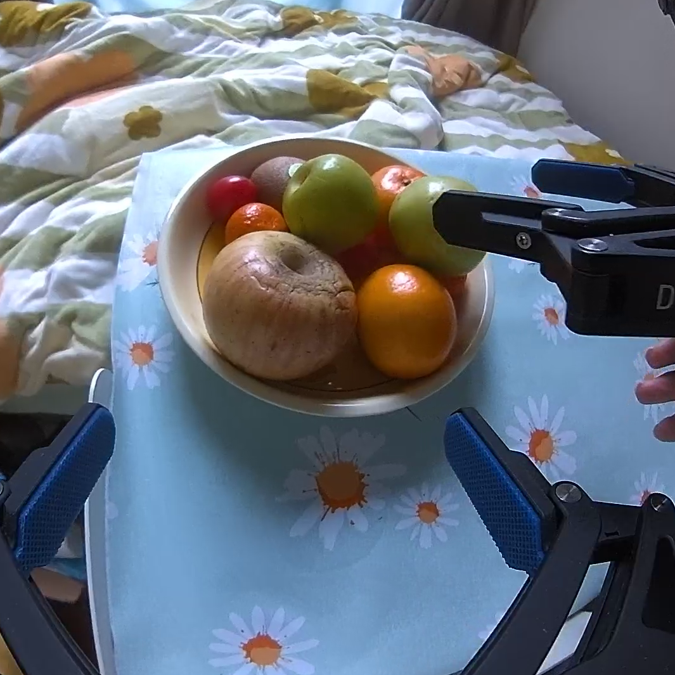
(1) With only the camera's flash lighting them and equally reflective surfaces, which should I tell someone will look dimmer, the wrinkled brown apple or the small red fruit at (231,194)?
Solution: The small red fruit
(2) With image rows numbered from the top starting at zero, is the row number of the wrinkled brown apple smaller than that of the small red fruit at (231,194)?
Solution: No
